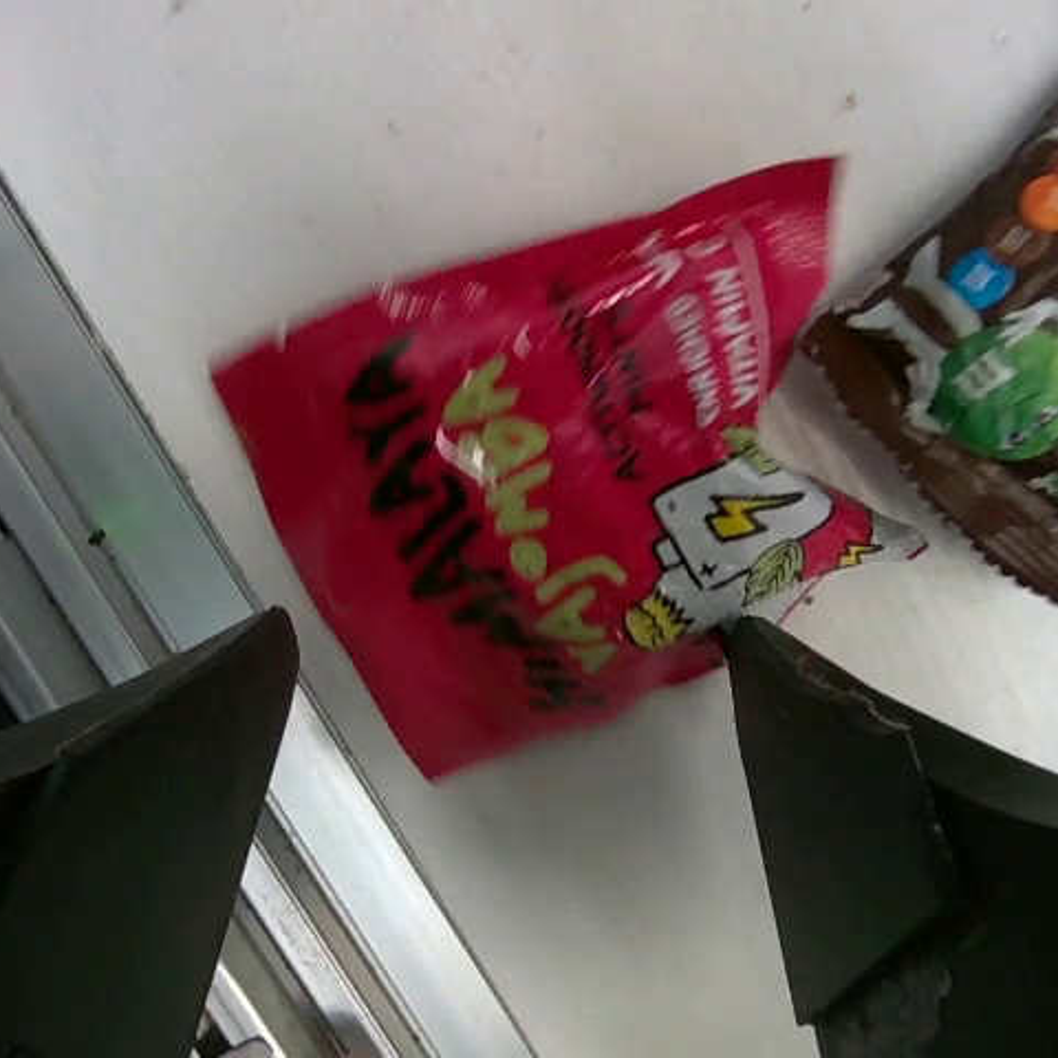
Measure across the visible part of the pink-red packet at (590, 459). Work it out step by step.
Real size ≈ 7.5 cm
Endpoints: (518, 252), (670, 685)
Size in pixels = √((670 − 518)² + (685 − 252)²) = 459 px
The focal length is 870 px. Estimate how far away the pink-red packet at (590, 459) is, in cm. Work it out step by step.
Depth = focal length × real size / size in pixels = 870 × 7.5 / 459 = 14.2 cm
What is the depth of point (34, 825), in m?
0.07
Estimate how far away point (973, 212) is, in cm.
13.2
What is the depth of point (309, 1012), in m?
0.18
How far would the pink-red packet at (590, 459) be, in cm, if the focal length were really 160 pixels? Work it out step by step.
Depth = focal length × real size / size in pixels = 160 × 7.5 / 459 = 2.6 cm
